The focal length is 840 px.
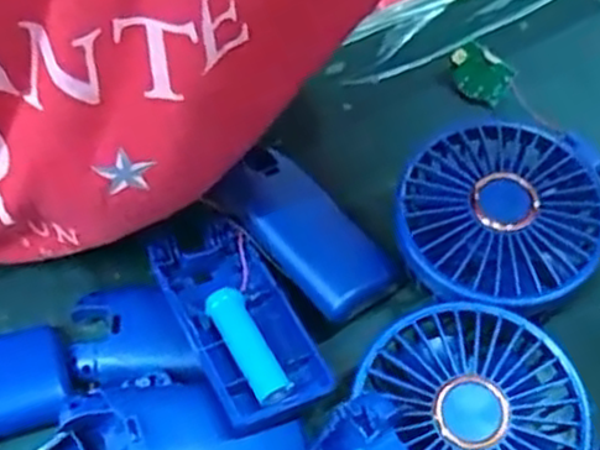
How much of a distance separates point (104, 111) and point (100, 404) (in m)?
0.108

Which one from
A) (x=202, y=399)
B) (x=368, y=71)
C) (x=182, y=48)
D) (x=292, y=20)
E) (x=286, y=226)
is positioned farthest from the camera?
(x=368, y=71)

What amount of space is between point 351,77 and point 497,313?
6.35 inches

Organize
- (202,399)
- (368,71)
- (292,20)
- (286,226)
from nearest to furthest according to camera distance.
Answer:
(292,20)
(202,399)
(286,226)
(368,71)

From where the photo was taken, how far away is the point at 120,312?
0.362 meters

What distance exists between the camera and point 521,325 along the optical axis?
12.81 inches

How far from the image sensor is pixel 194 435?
1.032ft

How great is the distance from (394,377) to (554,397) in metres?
0.064

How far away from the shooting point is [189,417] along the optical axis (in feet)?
1.048

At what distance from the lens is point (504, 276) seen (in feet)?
1.106

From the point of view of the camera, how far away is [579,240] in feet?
1.136

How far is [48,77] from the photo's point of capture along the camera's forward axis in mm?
251

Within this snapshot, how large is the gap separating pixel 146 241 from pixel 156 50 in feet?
0.393

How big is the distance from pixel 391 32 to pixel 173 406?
23.0 cm

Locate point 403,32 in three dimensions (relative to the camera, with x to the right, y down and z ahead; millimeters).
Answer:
(55, -102, 442)

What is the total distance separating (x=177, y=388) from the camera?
1.075 ft

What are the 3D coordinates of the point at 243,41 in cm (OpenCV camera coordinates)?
(-1.9, -6.0, 27.6)

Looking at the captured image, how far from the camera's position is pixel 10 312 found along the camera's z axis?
0.377 meters

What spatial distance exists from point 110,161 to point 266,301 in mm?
103

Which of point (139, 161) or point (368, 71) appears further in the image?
point (368, 71)

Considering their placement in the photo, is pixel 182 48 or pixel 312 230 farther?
pixel 312 230

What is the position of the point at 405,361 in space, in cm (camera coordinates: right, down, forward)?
(4.0, 5.3, 32.2)

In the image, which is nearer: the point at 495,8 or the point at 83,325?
the point at 83,325
